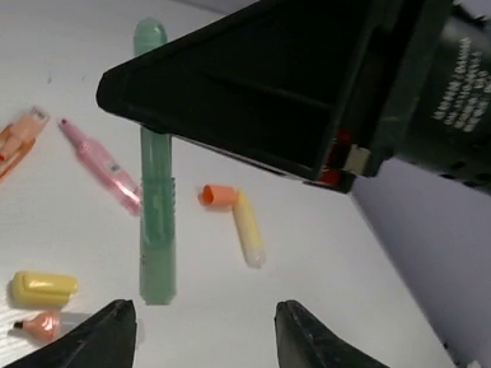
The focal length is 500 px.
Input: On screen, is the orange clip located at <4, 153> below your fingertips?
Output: no
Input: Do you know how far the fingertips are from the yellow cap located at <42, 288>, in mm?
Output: 249 mm
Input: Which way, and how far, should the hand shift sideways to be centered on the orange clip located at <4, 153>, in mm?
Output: left: 175 mm
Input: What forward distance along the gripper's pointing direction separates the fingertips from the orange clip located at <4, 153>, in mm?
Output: 242 mm
